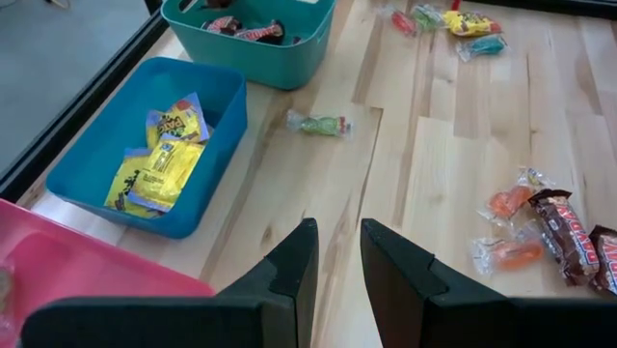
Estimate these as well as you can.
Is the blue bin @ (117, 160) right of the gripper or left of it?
Left
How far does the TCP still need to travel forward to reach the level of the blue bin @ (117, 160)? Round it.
Around 23 centimeters
